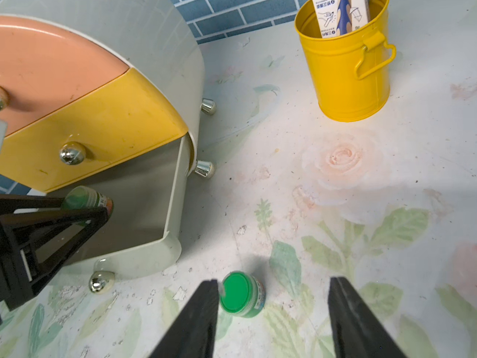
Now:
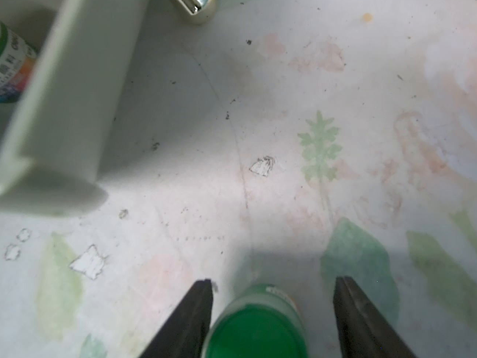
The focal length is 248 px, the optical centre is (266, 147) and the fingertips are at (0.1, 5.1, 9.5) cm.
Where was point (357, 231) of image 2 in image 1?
[282, 244]
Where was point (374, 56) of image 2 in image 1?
[281, 166]
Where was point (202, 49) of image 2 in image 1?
[212, 188]
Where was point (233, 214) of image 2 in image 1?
[233, 254]
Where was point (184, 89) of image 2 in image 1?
[207, 208]
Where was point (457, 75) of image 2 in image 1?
[315, 162]
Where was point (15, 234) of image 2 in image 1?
[149, 293]
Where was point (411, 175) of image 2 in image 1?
[300, 213]
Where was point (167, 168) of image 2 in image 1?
[204, 244]
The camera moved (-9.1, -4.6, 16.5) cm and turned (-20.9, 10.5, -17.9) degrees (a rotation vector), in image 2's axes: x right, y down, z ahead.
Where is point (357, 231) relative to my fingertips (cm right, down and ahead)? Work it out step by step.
Same point in image 1: (282, 244)
Lens distortion: small
Corrected for the turn = (282, 244) rotated by (20.9, -10.5, 17.9) degrees = (222, 144)
Shift in x = 222 - 357 = -135 px
Pixels from centre = 222 - 266 = -44 px
Depth = (focal length * move right - pixels from centre * move ahead) / shift = (248 * (-9.1) - (-44) * 16.5) / (-135) = (-2256.8 - (-726)) / (-135) = -1530.8 / (-135) = 11.3 cm
Right of the camera ≈ 4.2 cm
Down from the camera ≈ 3.6 cm
From the fingertips = (right, down, depth) - fingertips = (4.2, 3.6, 11.3) - (0.1, 5.1, 9.5) = (4.1, -1.5, 1.8) cm
Between the fingers? no
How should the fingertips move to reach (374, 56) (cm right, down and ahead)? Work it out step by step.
Same point in image 1: (281, 166)
Lens distortion: small
Corrected for the turn = (281, 166) rotated by (20.9, -10.5, 17.9) degrees = (243, 71)
Shift in x = 243 - 374 = -131 px
Pixels from centre = 243 - 266 = -23 px
Depth = (focal length * move right - pixels from centre * move ahead) / shift = (248 * (-9.1) - (-23) * 16.5) / (-131) = (-2256.8 - (-379.5)) / (-131) = -1877.3 / (-131) = 14.3 cm
Right of the camera ≈ 6.3 cm
Down from the camera ≈ -4.9 cm
From the fingertips = (right, down, depth) - fingertips = (6.3, -4.9, 14.3) - (0.1, 5.1, 9.5) = (6.2, -10.0, 4.8) cm
Between the fingers? no
